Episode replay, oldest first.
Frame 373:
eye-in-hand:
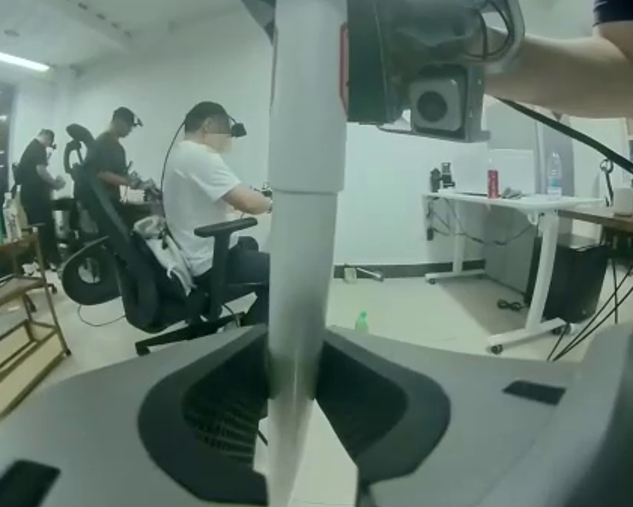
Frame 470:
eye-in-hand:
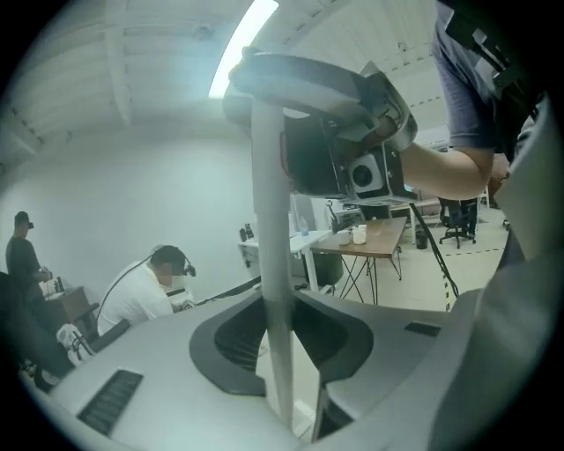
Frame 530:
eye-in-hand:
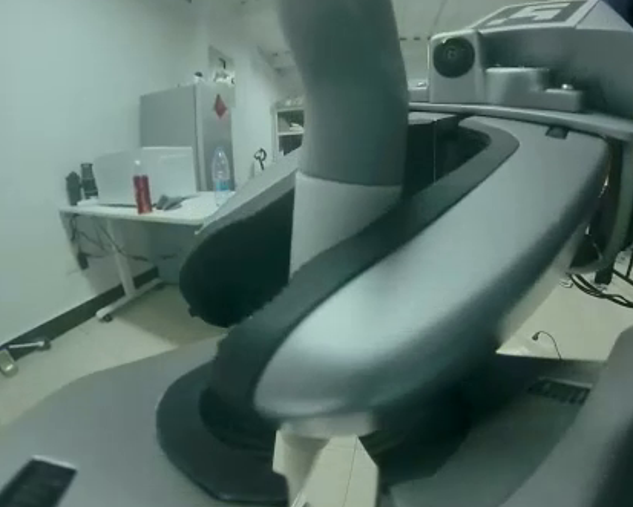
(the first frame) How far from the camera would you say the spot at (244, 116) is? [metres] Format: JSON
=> {"estimate_m": 1.76}
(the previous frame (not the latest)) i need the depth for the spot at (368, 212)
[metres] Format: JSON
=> {"estimate_m": 1.95}
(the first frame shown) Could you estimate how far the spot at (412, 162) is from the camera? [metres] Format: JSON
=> {"estimate_m": 1.79}
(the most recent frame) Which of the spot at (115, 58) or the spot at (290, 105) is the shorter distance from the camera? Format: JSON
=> {"estimate": "spot at (115, 58)"}
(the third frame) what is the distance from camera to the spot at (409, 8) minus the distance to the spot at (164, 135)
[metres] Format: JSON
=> {"estimate_m": 0.51}
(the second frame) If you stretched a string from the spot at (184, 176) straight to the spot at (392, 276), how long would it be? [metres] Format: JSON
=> {"estimate_m": 3.12}
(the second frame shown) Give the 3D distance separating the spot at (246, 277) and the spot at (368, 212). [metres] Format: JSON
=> {"estimate_m": 2.24}
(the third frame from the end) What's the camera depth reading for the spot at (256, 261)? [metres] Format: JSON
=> {"estimate_m": 0.99}
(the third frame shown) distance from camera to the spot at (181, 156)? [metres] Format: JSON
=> {"estimate_m": 0.93}
